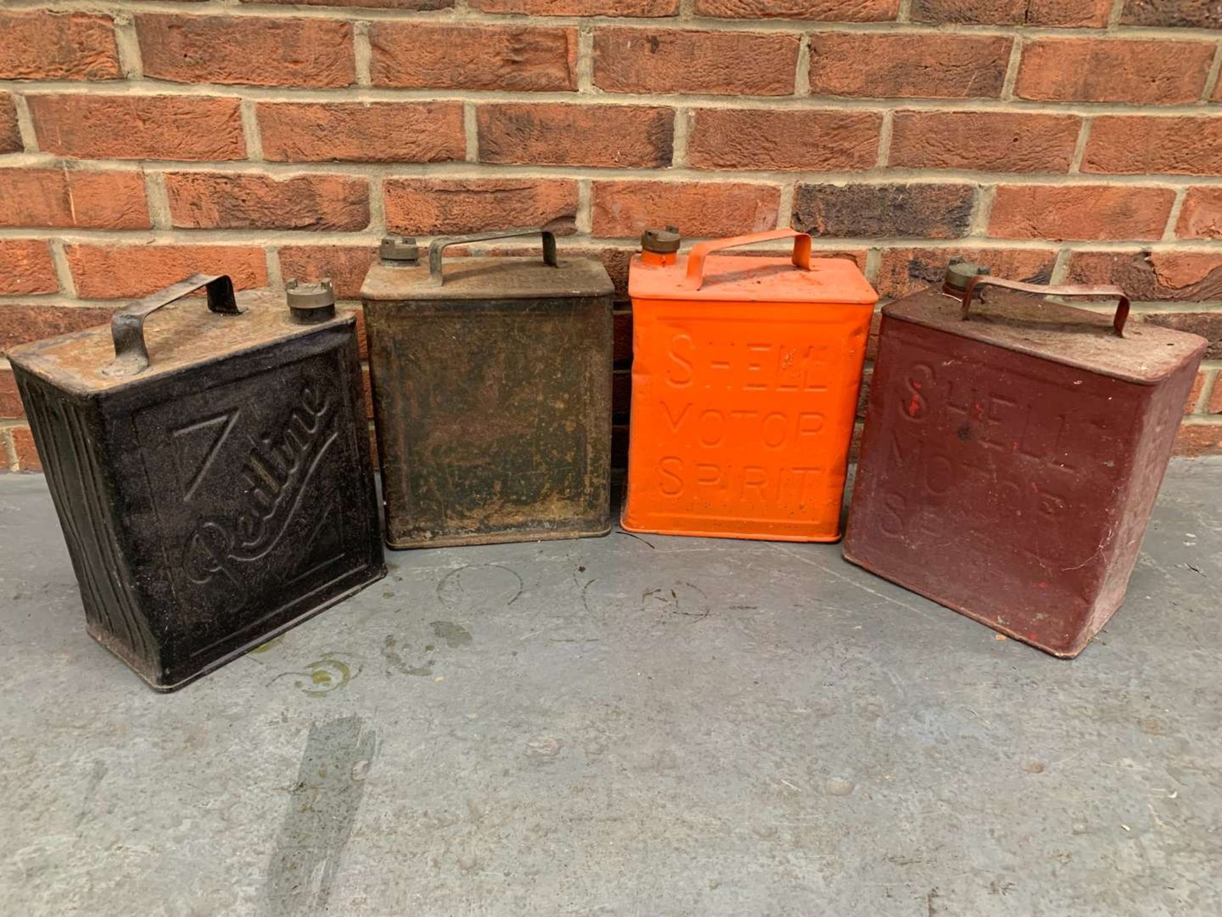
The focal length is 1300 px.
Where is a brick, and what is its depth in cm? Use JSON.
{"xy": [245, 50], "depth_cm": 119.9}
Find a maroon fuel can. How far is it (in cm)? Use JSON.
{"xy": [1016, 451], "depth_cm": 111.1}
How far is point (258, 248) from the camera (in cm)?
128.6
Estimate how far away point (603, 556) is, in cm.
125.8
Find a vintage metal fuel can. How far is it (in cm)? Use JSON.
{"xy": [207, 469], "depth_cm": 105.9}
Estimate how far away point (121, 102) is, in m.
1.211
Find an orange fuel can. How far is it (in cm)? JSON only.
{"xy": [743, 388], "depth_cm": 122.3}
